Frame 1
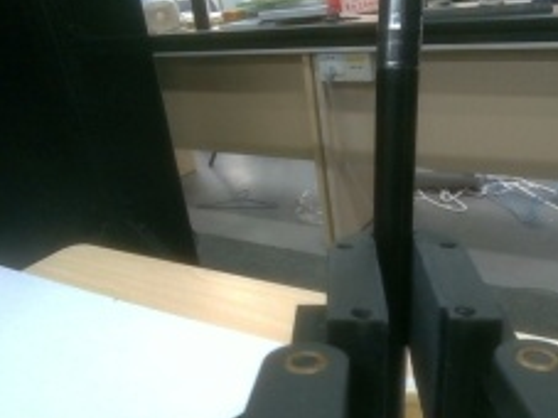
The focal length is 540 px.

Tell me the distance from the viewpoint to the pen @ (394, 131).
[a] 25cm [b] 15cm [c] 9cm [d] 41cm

c

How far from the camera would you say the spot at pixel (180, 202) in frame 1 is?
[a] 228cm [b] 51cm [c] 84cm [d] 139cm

d

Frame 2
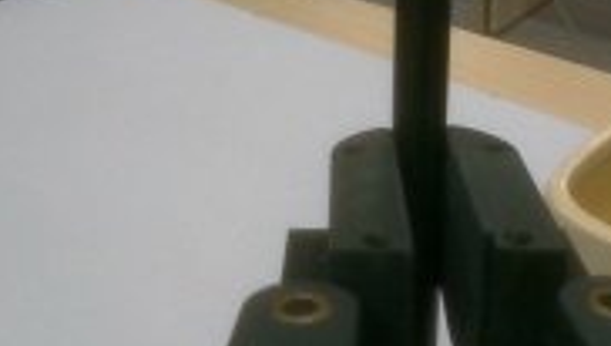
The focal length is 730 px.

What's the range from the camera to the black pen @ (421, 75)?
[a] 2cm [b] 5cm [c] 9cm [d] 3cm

c

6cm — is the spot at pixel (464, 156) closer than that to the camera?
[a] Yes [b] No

b

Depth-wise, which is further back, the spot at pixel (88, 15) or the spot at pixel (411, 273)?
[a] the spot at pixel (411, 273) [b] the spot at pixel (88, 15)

b

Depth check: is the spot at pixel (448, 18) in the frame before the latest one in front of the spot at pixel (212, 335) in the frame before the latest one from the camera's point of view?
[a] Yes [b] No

b

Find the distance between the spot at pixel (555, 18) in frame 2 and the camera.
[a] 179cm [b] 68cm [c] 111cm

a

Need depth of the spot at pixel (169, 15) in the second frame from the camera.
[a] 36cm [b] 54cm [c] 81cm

b

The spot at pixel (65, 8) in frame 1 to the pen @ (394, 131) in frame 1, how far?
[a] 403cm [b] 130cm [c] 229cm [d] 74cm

b

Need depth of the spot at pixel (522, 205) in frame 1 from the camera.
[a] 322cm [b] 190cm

b

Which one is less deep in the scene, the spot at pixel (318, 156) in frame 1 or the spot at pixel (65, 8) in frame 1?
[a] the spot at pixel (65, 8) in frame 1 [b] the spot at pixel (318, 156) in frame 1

a

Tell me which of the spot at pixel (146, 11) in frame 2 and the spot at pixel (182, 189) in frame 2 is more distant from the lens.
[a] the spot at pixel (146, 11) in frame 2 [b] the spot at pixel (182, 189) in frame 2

a

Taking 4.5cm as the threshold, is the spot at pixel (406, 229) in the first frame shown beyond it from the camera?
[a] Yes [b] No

a

